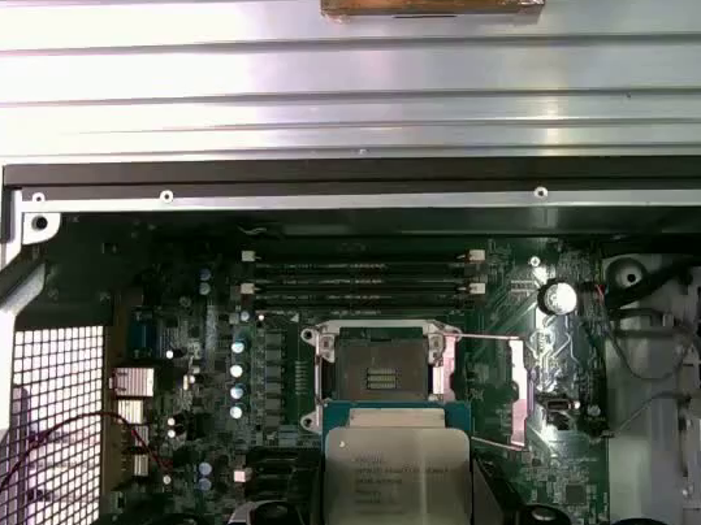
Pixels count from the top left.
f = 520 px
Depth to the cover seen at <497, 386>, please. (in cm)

32.4 centimetres

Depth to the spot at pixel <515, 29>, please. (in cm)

36.4 centimetres

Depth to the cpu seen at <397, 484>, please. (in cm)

13.9 centimetres

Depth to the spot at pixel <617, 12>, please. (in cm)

36.1 centimetres

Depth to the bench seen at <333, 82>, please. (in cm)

36.8 centimetres

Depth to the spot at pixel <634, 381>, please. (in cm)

33.3 centimetres

